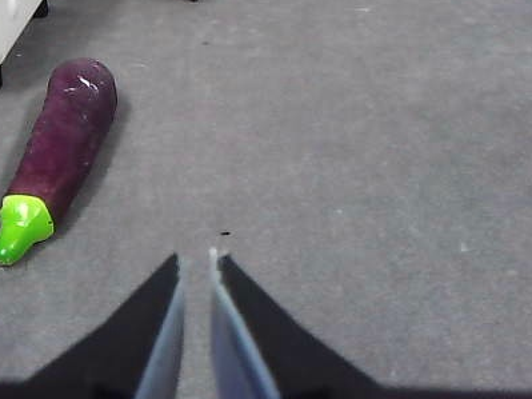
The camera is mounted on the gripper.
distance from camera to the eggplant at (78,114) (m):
0.340
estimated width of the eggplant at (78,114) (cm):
3.3
